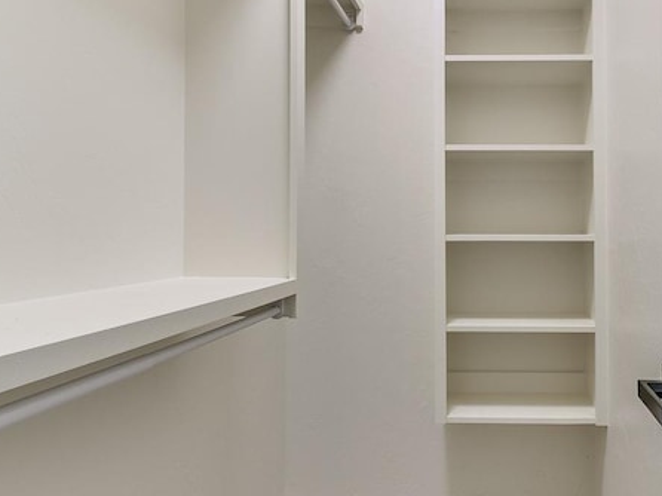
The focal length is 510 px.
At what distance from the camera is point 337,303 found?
6.58 ft

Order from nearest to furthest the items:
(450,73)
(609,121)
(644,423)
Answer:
(644,423), (609,121), (450,73)

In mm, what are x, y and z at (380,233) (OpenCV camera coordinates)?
(196, -54, 1972)

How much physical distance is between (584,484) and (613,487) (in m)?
0.40

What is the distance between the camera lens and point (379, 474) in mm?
1970

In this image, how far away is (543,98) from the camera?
1.90 metres

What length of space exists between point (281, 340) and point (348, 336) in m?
0.26

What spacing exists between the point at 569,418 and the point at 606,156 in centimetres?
87

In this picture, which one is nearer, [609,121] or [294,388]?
[609,121]

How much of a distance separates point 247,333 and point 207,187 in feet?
1.83

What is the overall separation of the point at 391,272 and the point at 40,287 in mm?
1254

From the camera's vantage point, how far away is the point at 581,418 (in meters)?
1.62

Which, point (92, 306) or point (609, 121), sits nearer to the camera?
point (92, 306)

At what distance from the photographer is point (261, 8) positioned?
1298mm

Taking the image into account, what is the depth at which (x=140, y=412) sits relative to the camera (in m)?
1.17

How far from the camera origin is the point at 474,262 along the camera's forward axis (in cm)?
194

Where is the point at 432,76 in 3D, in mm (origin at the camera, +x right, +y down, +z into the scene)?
(381, -635, 1885)

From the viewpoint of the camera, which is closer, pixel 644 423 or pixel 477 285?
pixel 644 423

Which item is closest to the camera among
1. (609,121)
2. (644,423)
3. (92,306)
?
(92,306)

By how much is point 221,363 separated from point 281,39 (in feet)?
2.95

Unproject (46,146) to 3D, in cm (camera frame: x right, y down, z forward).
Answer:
(-50, -18, 97)

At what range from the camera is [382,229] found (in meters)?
1.97

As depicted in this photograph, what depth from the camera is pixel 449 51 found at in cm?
196
